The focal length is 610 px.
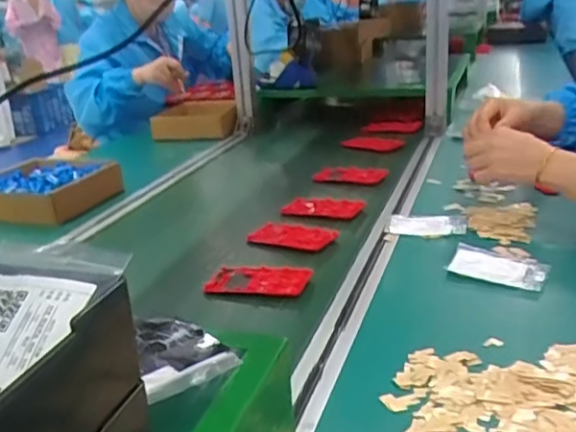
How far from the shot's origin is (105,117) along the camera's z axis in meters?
1.60

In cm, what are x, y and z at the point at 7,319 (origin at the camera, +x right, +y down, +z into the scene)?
(-11.7, 4.3, 25.1)

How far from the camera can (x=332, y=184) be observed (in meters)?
1.06

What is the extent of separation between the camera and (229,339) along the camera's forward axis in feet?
1.35

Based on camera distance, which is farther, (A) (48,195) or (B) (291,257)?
(A) (48,195)

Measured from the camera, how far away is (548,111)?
98.9 cm

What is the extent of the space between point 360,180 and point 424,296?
382mm

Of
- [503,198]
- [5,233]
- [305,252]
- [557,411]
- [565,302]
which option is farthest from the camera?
[5,233]

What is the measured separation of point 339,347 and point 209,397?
25.7 cm

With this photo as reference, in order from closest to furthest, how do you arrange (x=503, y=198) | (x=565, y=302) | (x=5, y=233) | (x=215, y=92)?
1. (x=565, y=302)
2. (x=503, y=198)
3. (x=5, y=233)
4. (x=215, y=92)

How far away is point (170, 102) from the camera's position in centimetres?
175.3

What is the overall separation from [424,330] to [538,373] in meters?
0.23

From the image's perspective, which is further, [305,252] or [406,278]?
[305,252]

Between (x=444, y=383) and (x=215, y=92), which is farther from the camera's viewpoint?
(x=215, y=92)

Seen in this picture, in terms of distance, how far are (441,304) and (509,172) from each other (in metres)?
0.24

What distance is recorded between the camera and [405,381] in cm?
53.2

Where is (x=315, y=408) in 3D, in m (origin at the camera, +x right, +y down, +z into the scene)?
(0.022, 0.157, 0.499)

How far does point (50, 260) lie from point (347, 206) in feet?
2.19

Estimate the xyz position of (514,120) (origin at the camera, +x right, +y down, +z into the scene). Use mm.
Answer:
(352, -149, 969)

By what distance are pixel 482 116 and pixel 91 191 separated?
0.66 meters

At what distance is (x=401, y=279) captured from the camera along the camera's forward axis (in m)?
0.73

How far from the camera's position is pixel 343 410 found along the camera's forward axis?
0.50 meters

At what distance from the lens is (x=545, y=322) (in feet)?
2.29
